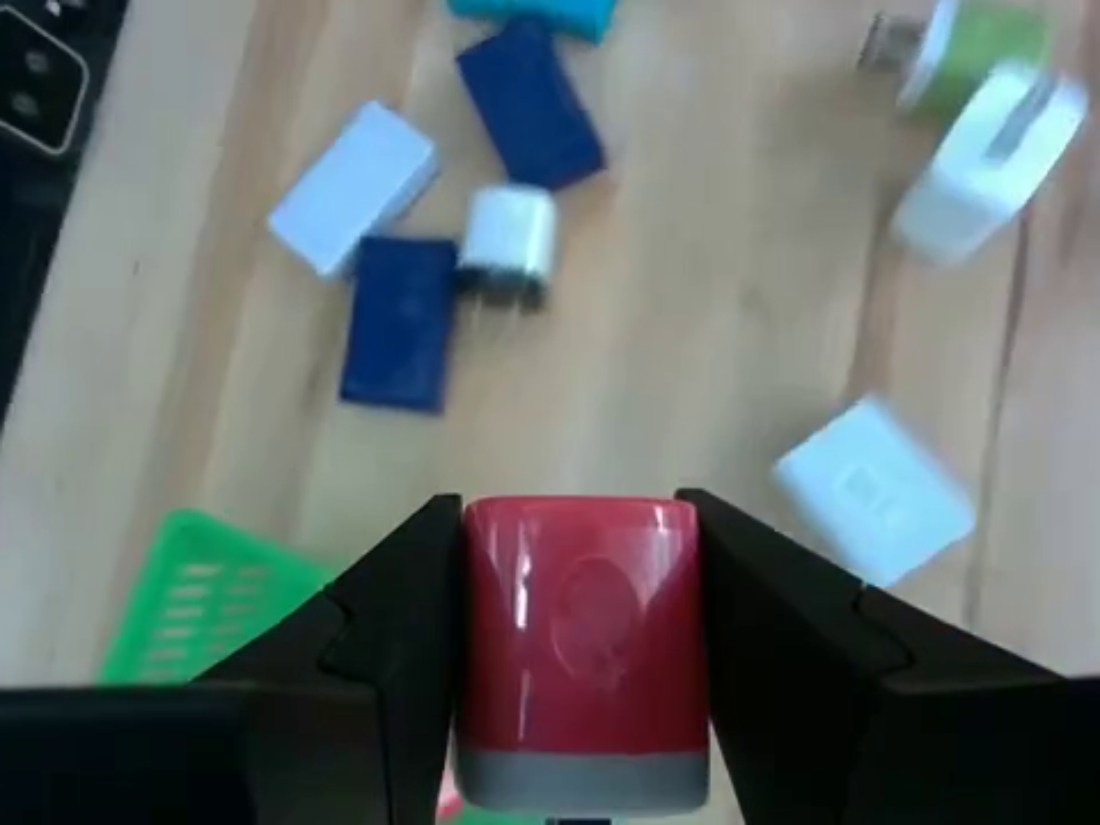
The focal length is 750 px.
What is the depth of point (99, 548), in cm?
29.0
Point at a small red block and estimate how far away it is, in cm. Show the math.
Position in the image: (583, 624)
Edge pixels: (465, 652), (704, 657)
Apparent span = sqrt((704 - 465)**2 + (657 - 652)**2) = 239 px
True span ~ 2.7 cm
Distance = focal length * true span / apparent span = 750 * 2.7 / 239 = 8.5 cm
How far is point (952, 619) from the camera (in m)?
0.227
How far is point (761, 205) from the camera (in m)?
0.257
